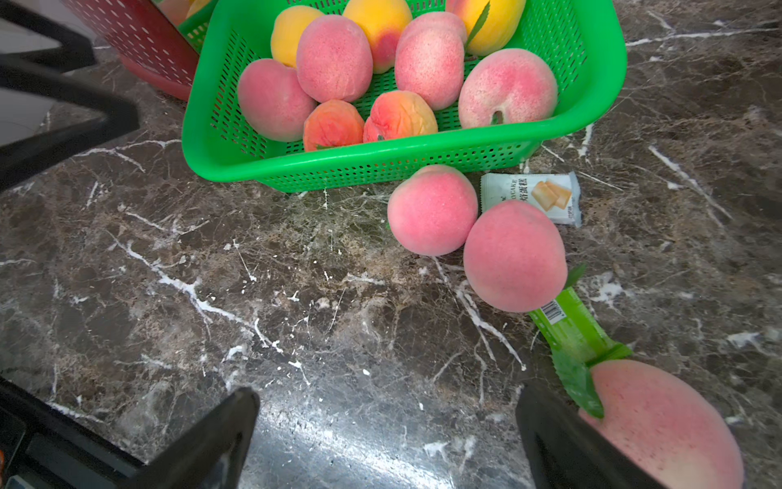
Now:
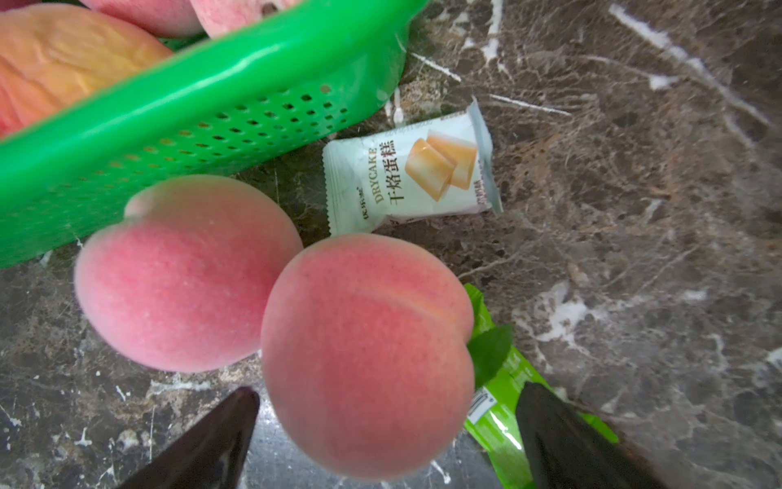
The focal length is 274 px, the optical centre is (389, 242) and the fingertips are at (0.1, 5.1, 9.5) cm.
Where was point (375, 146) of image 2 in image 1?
[516, 179]
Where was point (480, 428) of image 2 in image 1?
[554, 328]
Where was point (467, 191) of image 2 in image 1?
[563, 210]
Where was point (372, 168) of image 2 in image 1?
[513, 189]
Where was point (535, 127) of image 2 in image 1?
[602, 192]
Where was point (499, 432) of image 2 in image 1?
[565, 333]
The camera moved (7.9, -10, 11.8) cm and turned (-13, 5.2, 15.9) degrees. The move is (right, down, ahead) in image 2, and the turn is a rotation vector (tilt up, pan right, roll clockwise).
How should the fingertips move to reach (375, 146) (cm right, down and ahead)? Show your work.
Same point in image 1: (516, 179)
Lens distortion: small
Without the rotation = (516, 179) rotated by (13, -5.2, -15.9) degrees = (466, 81)
Shift in x = 466 - 375 = 91 px
Pixels from centre = 466 - 389 = 77 px
Depth = (focal length * move right - pixels from centre * move ahead) / shift = (274 * 7.9 - 77 * 11.8) / 91 = (2164.6 - 908.6) / 91 = 1256 / 91 = 13.8 cm
Right of the camera ≈ -0.7 cm
Down from the camera ≈ -4.5 cm
From the fingertips = (right, down, depth) - fingertips = (-0.7, -4.5, 13.8) - (0.1, 5.1, 9.5) = (-0.8, -9.6, 4.3) cm
Between the fingers? no
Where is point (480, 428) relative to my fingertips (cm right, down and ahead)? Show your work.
Same point in image 1: (554, 328)
Lens distortion: small
Without the rotation = (554, 328) rotated by (13, -5.2, -15.9) degrees = (526, 220)
Shift in y = 220 - 428 = -208 px
Pixels from centre = 220 - 242 = -22 px
Depth = (focal length * move down - pixels from centre * move ahead) / shift = (274 * (-10) - (-22) * 11.8) / (-208) = (-2740 - (-259.6)) / (-208) = -2480.4 / (-208) = 11.9 cm
Right of the camera ≈ 4.0 cm
Down from the camera ≈ 7.5 cm
From the fingertips = (right, down, depth) - fingertips = (4.0, 7.5, 11.9) - (0.1, 5.1, 9.5) = (3.9, 2.4, 2.4) cm
Between the fingers? no
